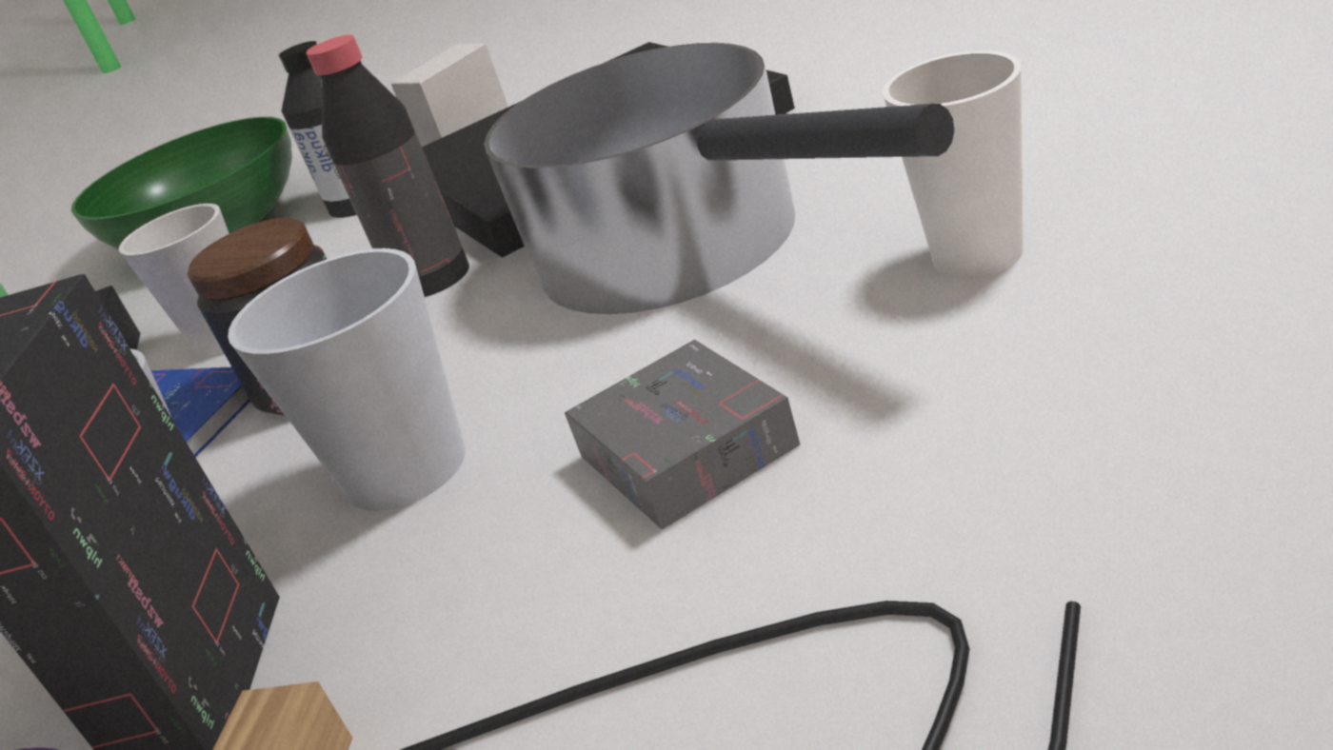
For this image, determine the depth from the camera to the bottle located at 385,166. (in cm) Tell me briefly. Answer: Roughly 73.1 cm.
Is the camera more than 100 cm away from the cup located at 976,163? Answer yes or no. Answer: No.
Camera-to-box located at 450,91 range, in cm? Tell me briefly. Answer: Around 97.3 cm.
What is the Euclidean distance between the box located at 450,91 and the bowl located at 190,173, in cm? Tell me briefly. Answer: It's about 25.8 cm.
